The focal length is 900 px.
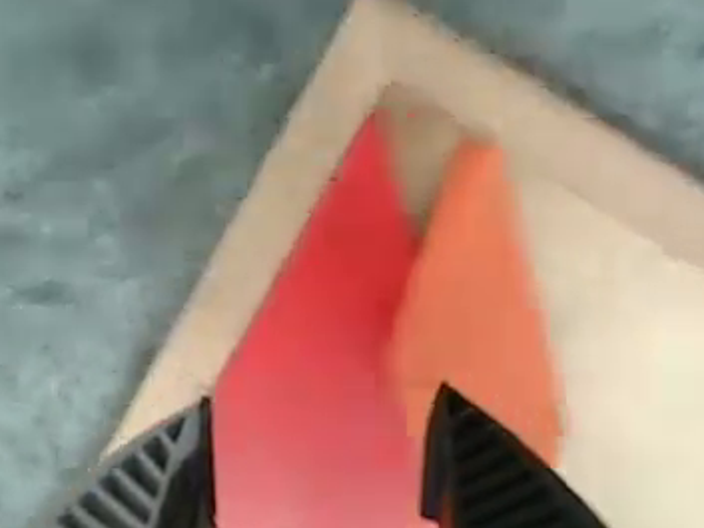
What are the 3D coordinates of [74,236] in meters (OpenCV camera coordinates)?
(-0.043, -0.004, 0.140)

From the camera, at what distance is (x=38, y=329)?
0.477 ft

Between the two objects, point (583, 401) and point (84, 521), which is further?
point (583, 401)

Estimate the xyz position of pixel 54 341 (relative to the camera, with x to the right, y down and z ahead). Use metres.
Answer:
(-0.049, 0.013, 0.146)

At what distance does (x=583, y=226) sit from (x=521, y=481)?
44 millimetres

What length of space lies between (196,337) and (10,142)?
41 mm

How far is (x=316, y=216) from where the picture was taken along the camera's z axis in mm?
131

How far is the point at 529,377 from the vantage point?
13.8 cm

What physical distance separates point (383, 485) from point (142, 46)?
0.08 meters

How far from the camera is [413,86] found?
0.412 feet

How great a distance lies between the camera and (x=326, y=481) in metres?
0.14

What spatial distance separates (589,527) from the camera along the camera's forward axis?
98 mm

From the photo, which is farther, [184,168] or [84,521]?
[184,168]

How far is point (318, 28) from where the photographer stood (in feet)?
0.42

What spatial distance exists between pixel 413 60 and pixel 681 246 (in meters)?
0.05

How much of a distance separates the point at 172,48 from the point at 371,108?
0.03 meters

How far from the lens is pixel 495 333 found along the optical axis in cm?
13.6

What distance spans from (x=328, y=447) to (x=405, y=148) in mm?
48

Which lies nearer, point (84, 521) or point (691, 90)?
point (84, 521)

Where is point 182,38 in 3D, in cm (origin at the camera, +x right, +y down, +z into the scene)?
(-2.4, -3.2, 12.9)

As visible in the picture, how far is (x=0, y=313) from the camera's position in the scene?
0.14 m
